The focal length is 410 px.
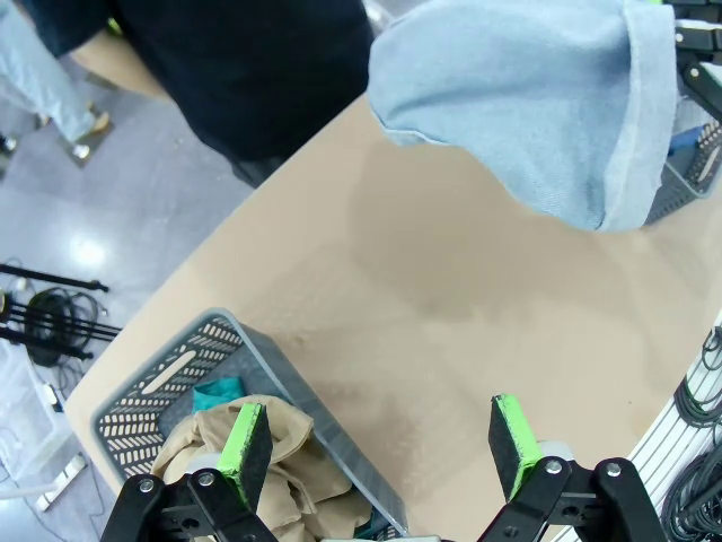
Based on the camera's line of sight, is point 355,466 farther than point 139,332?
No

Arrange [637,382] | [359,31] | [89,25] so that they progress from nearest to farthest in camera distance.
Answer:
[89,25], [637,382], [359,31]

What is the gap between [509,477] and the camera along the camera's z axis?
9.9cm

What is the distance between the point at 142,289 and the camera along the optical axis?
1.48 m

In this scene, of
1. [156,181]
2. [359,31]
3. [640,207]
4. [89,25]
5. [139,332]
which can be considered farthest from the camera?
[156,181]

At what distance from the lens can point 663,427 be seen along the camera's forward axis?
52.1 centimetres

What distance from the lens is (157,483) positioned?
8.2 cm

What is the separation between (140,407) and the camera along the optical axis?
0.42m

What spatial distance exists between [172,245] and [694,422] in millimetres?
1703

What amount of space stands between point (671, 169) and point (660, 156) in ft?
0.98

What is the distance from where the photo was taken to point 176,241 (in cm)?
150.6

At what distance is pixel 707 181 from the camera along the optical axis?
1.154ft

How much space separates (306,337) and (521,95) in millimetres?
381

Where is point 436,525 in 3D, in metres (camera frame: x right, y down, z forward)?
(0.089, 0.299, 0.414)

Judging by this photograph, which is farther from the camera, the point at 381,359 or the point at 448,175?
the point at 448,175

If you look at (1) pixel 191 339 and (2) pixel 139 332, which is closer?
(1) pixel 191 339

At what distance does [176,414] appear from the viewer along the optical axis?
472 millimetres

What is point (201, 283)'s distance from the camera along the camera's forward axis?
51.1 cm

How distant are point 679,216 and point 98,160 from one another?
2160 mm

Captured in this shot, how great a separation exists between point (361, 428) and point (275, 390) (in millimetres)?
110

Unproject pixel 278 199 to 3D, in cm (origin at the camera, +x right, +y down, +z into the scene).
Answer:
(-10.8, -9.5, 52.3)

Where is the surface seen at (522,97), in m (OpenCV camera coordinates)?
(0.072, -0.078, 0.161)

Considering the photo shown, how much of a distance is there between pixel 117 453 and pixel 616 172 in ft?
1.63
